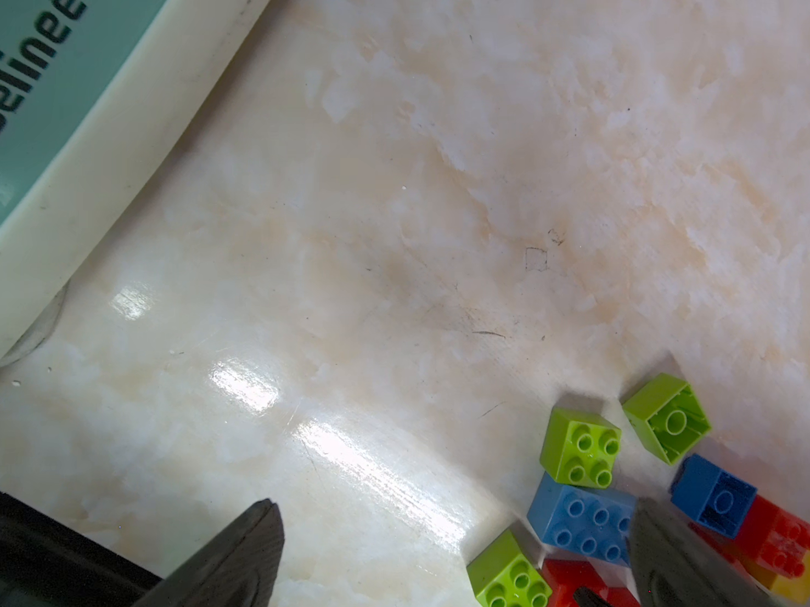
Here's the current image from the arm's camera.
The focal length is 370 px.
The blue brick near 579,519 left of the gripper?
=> No
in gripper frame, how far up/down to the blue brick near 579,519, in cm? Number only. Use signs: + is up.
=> -8.9
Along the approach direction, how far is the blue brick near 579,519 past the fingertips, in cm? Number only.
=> 6.5
